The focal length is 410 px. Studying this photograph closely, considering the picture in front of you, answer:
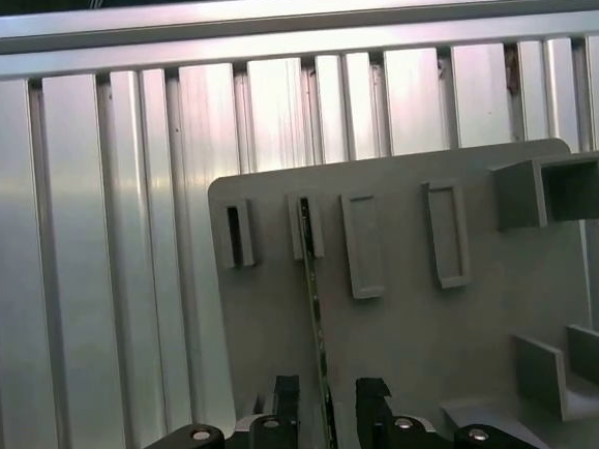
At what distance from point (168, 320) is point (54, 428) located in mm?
92

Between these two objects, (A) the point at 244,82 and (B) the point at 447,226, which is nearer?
(B) the point at 447,226

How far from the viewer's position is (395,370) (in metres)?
0.228

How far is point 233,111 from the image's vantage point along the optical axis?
239mm

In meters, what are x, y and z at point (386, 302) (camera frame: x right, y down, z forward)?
(0.049, 0.044, 0.229)

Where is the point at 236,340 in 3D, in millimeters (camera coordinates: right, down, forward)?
(-35, 66, 230)

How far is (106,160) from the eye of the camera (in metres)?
0.239

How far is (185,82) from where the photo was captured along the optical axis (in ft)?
0.782

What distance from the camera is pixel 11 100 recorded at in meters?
0.237

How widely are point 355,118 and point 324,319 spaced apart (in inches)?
4.57

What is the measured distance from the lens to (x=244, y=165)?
240 millimetres

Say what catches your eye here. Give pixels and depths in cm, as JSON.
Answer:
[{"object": "slatted aluminium tabletop", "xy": [94, 236], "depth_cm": 23.7}, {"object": "grey tray", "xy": [415, 361], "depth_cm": 22.9}, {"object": "narrow slot block", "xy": [307, 228], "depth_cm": 21.1}]

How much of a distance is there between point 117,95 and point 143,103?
0.016m

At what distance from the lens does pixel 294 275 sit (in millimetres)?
229

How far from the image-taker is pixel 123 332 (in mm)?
236

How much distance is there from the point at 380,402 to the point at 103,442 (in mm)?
189
